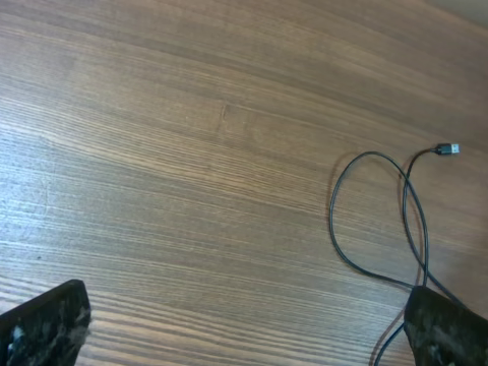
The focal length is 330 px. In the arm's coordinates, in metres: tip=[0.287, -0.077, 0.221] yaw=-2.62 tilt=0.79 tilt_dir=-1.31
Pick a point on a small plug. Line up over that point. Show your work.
Small plug: pixel (446, 148)
Where the gripper would land: (186, 290)
Error right in the image ≈ 0.333 m
Error up in the image ≈ 0.182 m
Image right, in the arm's axes = (cos(yaw), sin(yaw)) = (cos(-2.62), sin(-2.62)) = (-0.867, -0.498)
Image up, in the arm's axes = (-sin(yaw), cos(yaw)) = (0.498, -0.867)
Move = error right × image right + error up × image up = 0.333 × (-0.867, -0.498) + 0.182 × (0.498, -0.867) = (-0.198, -0.324) m
Goal = tip + move = (0.287, -0.077) + (-0.198, -0.324) = (0.089, -0.401) m
Length of the move = √((-0.198)² + (-0.324)²) = 0.380 m
Lined up to begin with (within 0.02 m)? 0.380 ≥ 0.02, so no
